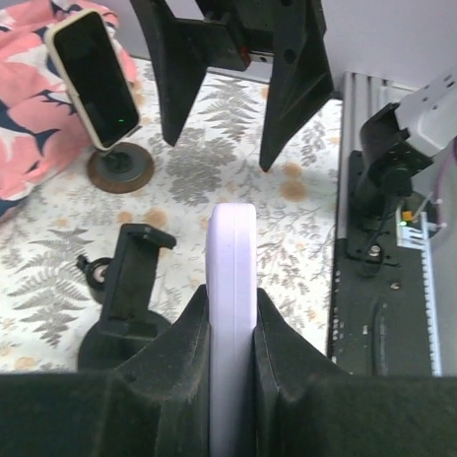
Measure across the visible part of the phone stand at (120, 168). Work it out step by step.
Real span ≈ 9.0 cm
Endpoints: (90, 177), (152, 160)
Span in pixels = sqrt((152 - 90)^2 + (177 - 160)^2) = 64 px
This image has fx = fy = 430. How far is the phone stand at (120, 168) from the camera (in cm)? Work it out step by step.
Distance = focal length * real span / span in pixels = 430 * 9.0 / 64 = 60.5 cm
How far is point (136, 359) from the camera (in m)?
0.085
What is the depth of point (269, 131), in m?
0.289
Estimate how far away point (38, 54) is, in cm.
60.4
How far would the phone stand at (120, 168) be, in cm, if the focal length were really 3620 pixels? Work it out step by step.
Distance = focal length * real span / span in pixels = 3620 * 9.0 / 64 = 509.1 cm
